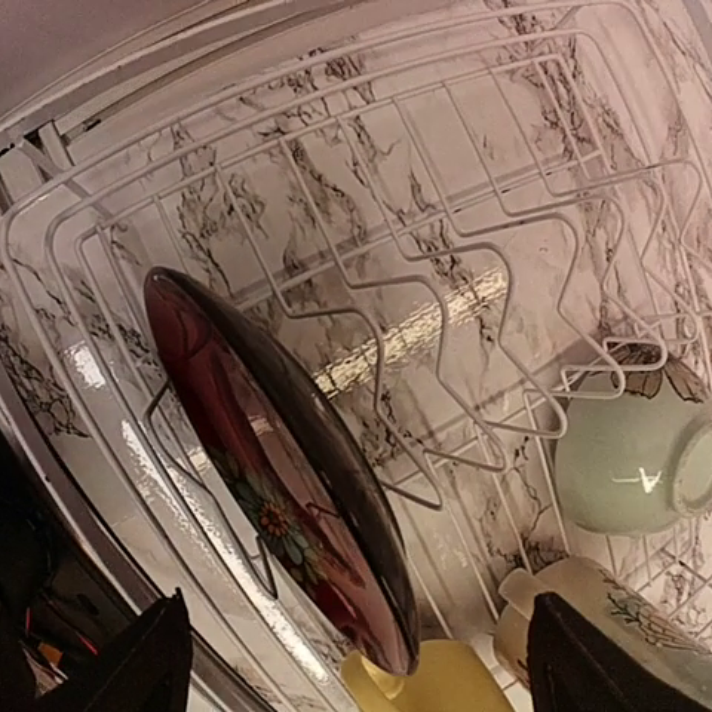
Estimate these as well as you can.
Which side of the image centre has room free of the small pale green bowl at [645, 456], right or left?
Left
Would the small pale green bowl at [645, 456] appear on the right or left if this photo were shown mirrored?
Left
